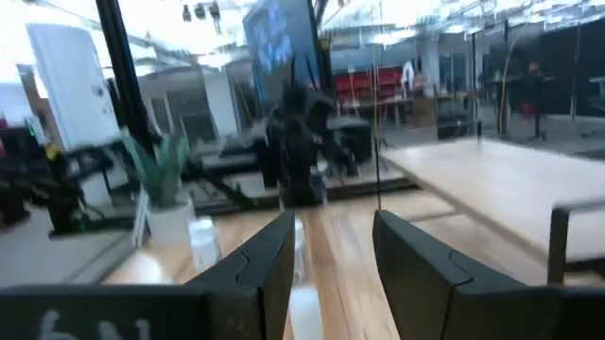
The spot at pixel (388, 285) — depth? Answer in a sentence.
From the lens, the spot at pixel (388, 285) is about 0.09 meters away.
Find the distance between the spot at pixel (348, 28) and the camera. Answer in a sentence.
Measured from the camera, the spot at pixel (348, 28) is 3.11 meters away.
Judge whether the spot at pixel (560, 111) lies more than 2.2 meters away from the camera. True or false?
True
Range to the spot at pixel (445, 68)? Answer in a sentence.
The spot at pixel (445, 68) sits 3.16 meters from the camera.
